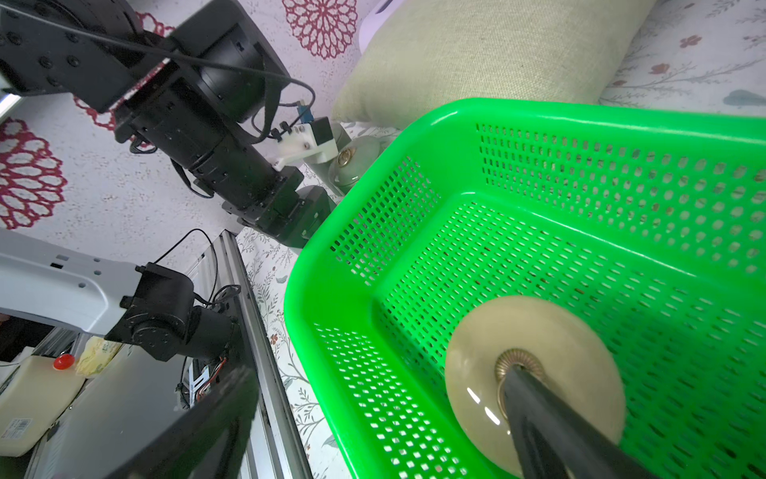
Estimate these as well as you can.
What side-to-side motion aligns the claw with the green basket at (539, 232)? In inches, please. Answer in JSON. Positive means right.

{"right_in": 6.0}

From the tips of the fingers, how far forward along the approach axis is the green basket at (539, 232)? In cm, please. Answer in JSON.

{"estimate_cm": 17.1}

